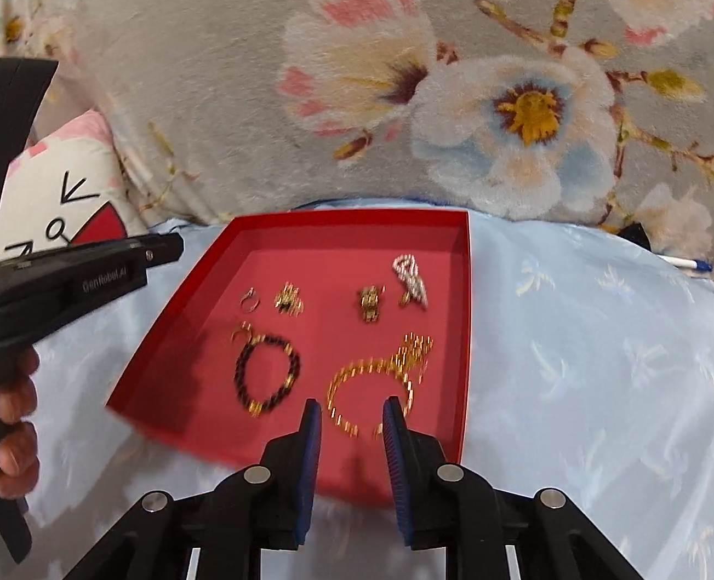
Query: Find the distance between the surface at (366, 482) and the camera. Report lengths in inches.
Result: about 7.2 inches
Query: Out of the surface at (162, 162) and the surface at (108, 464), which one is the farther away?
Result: the surface at (162, 162)
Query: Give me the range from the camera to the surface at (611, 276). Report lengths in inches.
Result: about 10.1 inches
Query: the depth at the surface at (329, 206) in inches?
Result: about 16.9 inches
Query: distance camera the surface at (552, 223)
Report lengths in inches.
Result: about 13.5 inches
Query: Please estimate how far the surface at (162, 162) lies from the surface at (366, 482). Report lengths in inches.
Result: about 20.8 inches
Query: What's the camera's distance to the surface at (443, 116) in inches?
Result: about 12.1 inches
